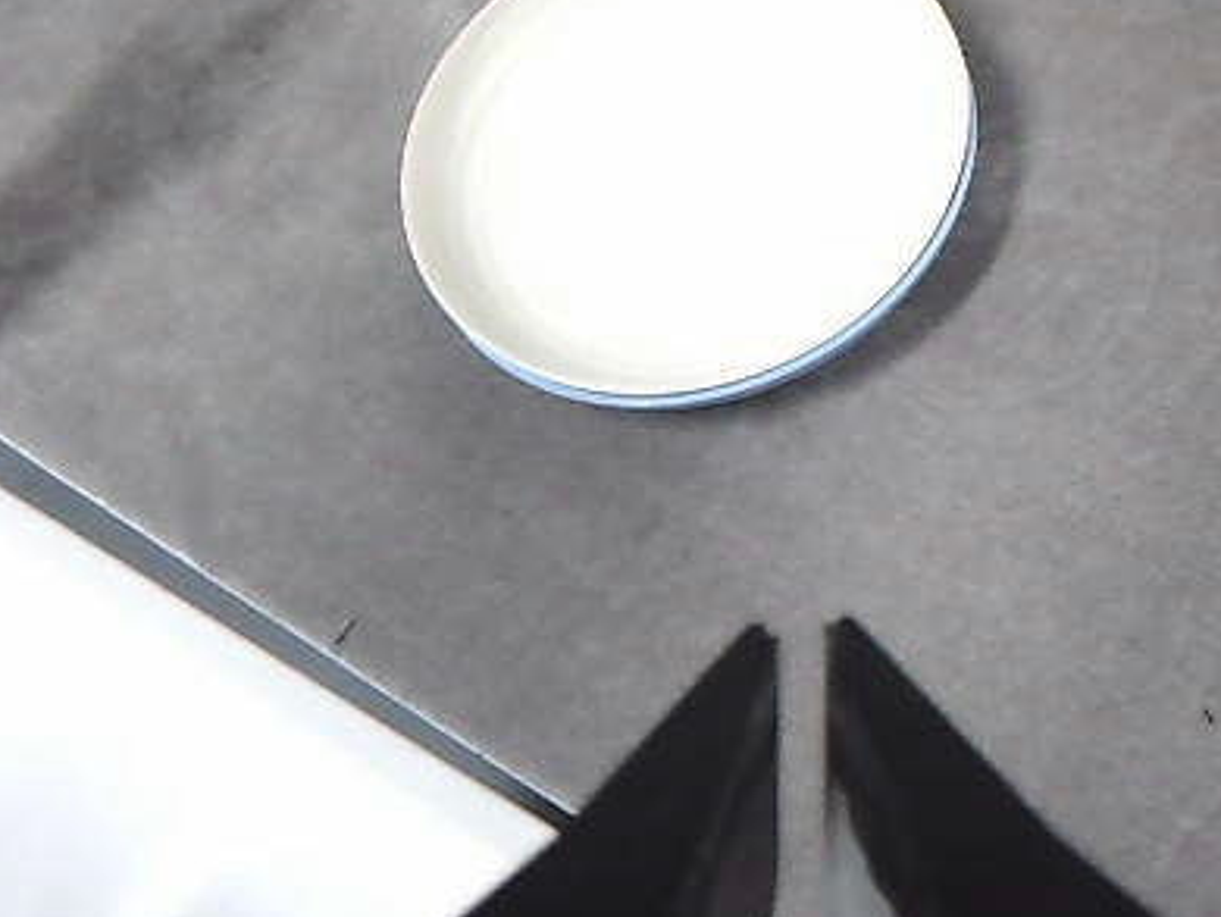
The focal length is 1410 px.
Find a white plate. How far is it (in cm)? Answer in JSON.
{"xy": [690, 148], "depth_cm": 51.1}
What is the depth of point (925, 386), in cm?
45.2
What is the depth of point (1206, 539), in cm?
40.5
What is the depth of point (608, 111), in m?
0.529
